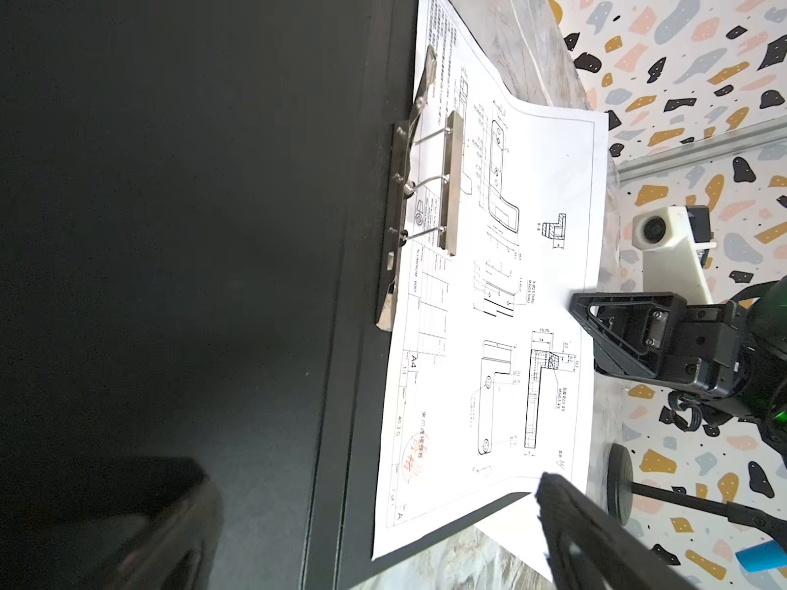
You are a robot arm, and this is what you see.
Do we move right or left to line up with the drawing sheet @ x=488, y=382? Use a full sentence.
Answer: To reach the drawing sheet, the hand has to go right.
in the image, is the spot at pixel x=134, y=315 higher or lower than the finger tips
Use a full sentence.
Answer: The spot at pixel x=134, y=315 is higher in the image.
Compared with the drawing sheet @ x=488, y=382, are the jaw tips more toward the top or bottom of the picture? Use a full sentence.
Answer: The jaw tips are closer to the bottom edge than the drawing sheet @ x=488, y=382.
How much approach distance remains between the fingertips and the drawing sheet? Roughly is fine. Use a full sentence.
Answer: Looking down the gripper's axis, the fingertips are behind the drawing sheet by 12 centimeters.
